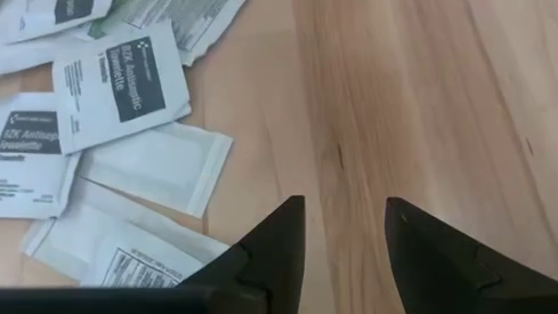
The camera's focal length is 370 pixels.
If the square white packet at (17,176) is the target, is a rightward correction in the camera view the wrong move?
yes
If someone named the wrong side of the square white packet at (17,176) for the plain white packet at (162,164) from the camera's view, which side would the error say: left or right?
left
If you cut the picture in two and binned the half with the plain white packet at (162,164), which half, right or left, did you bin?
left
